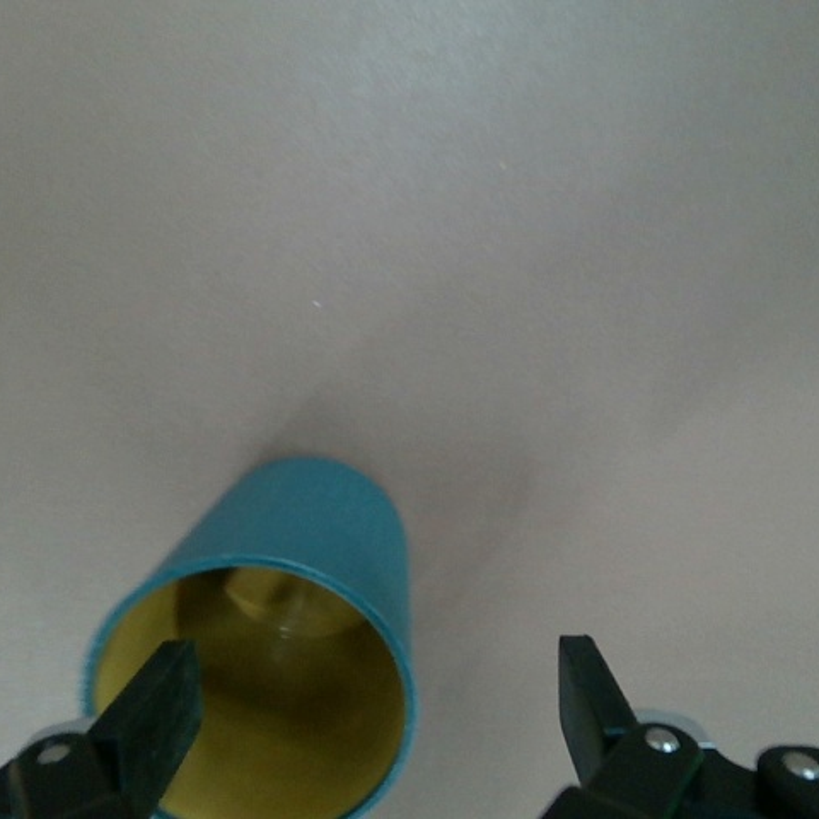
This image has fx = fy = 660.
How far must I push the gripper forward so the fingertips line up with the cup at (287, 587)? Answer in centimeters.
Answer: 8.5 centimeters.
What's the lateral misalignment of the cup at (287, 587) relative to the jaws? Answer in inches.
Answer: Left 1.6 inches.
